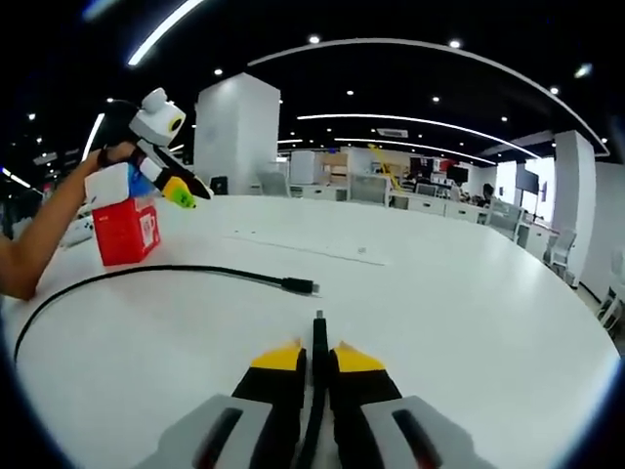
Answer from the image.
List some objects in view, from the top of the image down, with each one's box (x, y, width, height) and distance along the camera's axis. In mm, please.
black monitor: [446, 166, 23, 19], 3677 mm
office chair: [257, 172, 34, 25], 2303 mm
office chair: [348, 174, 43, 33], 2024 mm
office chair: [416, 183, 22, 14], 3230 mm
white cabinet: [249, 184, 14, 11], 2484 mm
white cabinet: [290, 185, 57, 16], 2190 mm
white cabinet: [408, 196, 37, 20], 1797 mm
white cabinet: [444, 200, 41, 23], 1717 mm

